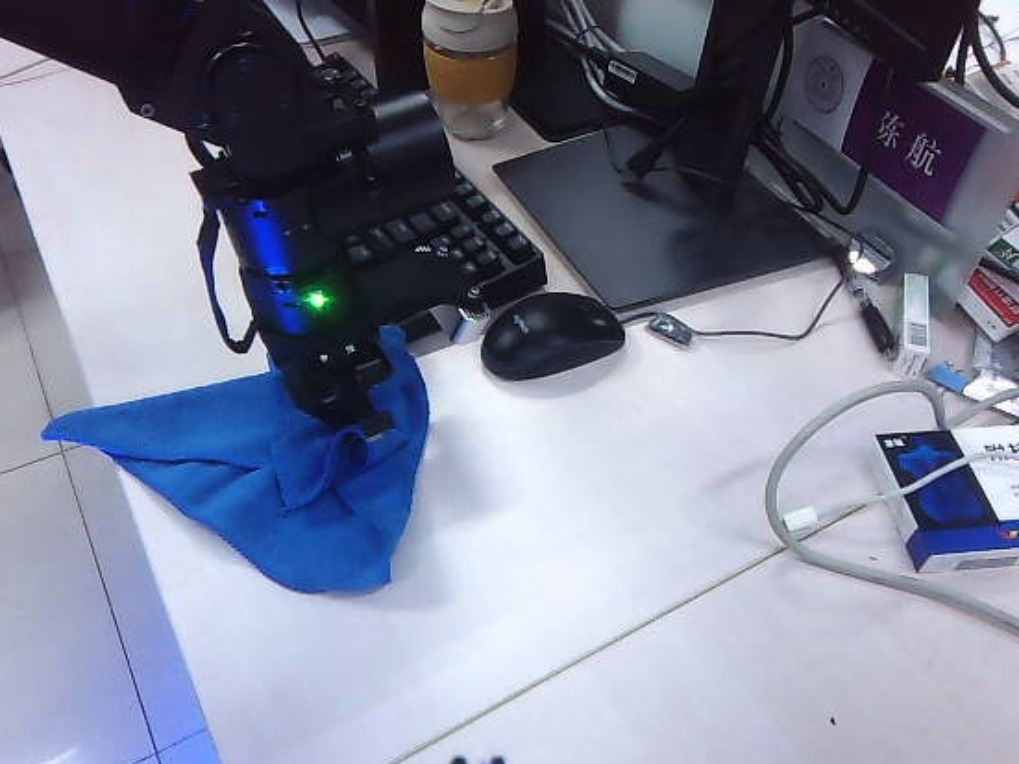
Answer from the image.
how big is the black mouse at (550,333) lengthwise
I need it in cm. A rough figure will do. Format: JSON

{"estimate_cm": 10}

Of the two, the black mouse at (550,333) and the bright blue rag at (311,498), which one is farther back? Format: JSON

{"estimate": "black mouse"}

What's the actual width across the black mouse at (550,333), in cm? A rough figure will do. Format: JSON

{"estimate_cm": 6}

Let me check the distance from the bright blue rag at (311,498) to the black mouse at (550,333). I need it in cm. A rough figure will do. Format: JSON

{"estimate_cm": 20}

